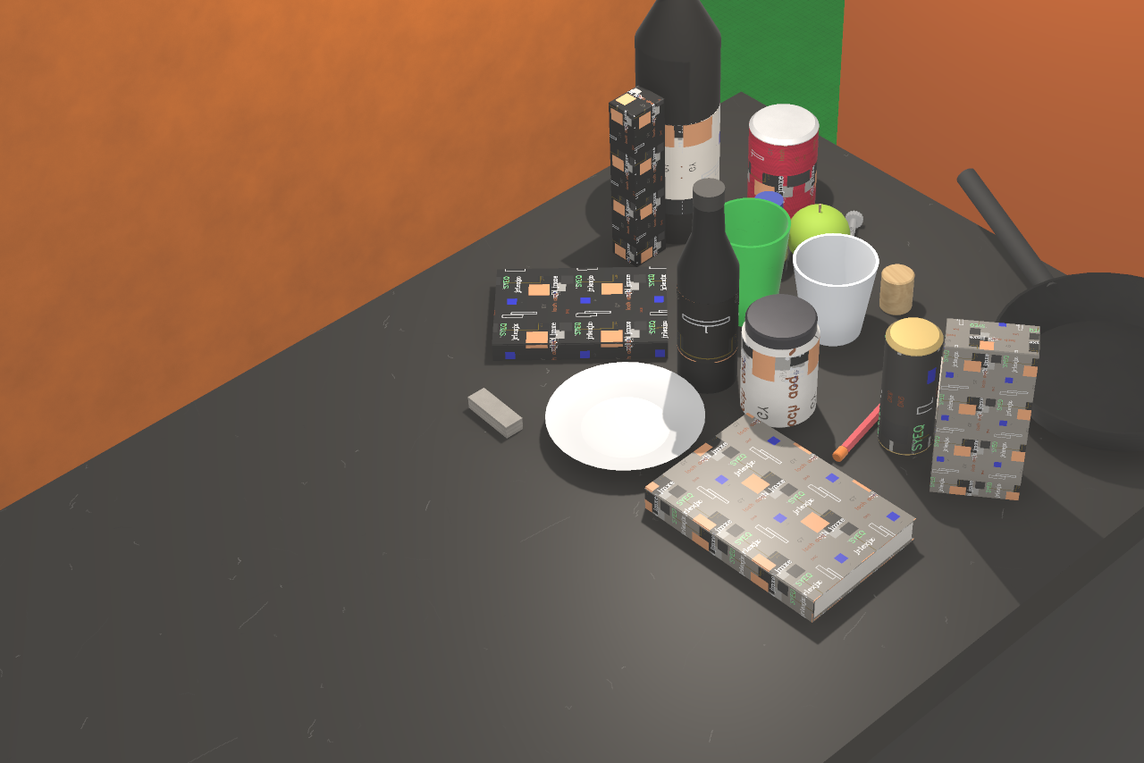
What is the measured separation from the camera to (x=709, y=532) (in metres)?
1.946

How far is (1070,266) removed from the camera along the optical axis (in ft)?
8.231

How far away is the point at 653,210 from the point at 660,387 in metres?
0.227

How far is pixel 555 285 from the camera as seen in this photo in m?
2.225

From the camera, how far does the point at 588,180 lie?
239.4 cm

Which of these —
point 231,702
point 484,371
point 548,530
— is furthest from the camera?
point 484,371

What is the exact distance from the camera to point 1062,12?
2.329 meters

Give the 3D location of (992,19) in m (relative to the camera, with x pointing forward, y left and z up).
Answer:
(2.414, -0.473, 0.408)

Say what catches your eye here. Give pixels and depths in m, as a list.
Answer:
- cup (836, 283): 2.194 m
- plate (625, 415): 2.098 m

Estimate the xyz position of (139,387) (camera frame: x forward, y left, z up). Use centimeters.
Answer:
(228.8, 46.1, -0.6)

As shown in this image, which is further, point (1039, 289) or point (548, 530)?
point (1039, 289)

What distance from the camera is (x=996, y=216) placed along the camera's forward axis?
87.39 inches

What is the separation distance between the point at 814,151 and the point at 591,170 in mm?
424

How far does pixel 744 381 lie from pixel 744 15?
217.1cm

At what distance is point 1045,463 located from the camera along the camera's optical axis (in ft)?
6.672

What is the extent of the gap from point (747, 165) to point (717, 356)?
384 mm

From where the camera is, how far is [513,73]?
2448mm

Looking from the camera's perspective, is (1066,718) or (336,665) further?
(336,665)
